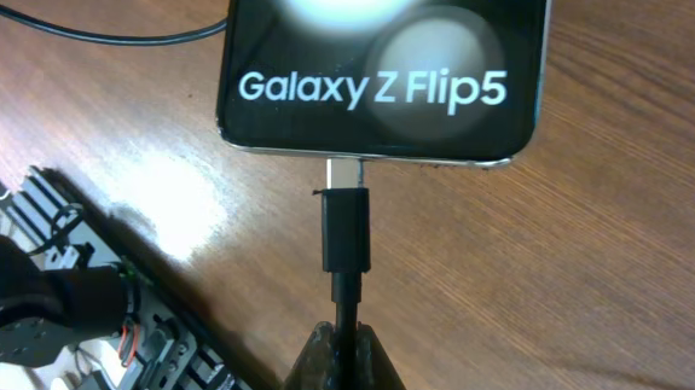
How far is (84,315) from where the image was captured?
0.305 metres

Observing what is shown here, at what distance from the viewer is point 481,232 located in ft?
0.934

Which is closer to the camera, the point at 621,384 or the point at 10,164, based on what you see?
the point at 621,384

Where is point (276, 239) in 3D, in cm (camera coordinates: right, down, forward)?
(-6.2, 3.9, 34.4)

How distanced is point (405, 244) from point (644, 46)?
0.695ft

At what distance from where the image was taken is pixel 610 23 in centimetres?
26.9

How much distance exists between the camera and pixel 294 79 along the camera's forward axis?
9.1cm

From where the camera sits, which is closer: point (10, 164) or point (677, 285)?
point (677, 285)

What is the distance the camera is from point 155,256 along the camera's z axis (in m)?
0.390

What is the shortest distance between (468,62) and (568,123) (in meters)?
0.232

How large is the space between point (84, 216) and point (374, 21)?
16.29 inches

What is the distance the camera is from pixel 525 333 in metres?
0.268

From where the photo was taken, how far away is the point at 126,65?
433 mm

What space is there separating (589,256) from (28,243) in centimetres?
55.5

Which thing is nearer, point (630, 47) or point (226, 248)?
point (630, 47)

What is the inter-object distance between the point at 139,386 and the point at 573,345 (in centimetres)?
34.5

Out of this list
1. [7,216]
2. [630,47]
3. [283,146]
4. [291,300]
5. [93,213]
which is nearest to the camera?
[283,146]

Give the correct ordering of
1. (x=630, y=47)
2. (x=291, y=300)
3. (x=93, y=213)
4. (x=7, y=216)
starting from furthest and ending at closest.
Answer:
(x=7, y=216) > (x=93, y=213) > (x=291, y=300) > (x=630, y=47)

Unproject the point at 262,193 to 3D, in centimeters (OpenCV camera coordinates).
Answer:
(-7.6, -0.1, 35.3)

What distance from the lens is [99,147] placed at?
434 millimetres

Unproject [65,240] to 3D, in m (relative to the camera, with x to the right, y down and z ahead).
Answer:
(-0.281, 0.046, 0.390)

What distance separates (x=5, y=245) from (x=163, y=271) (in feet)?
0.432

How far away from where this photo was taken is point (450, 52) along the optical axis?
82mm
